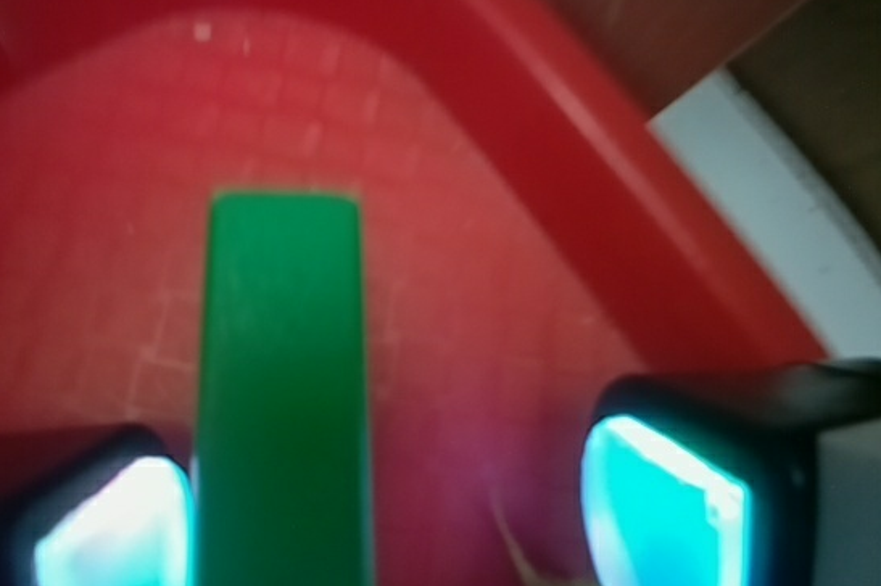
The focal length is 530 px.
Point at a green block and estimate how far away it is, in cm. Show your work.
Pixel: (284, 472)
Endpoints: (200, 407), (366, 407)
Span in pixels = 366 - 200 = 166 px
Physical span ~ 1.5 cm
Depth = focal length * physical span / span in pixels = 530 * 1.5 / 166 = 4.8 cm
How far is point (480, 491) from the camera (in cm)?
7.4
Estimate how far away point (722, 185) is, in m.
0.10
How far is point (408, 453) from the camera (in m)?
0.07
